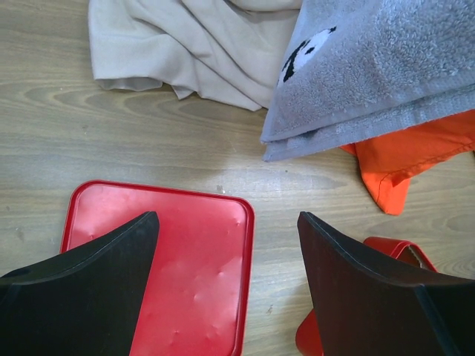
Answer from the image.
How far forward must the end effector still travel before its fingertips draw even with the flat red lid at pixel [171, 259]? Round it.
5 cm

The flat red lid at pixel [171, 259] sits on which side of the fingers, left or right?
Left

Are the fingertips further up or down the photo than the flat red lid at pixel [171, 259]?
Up

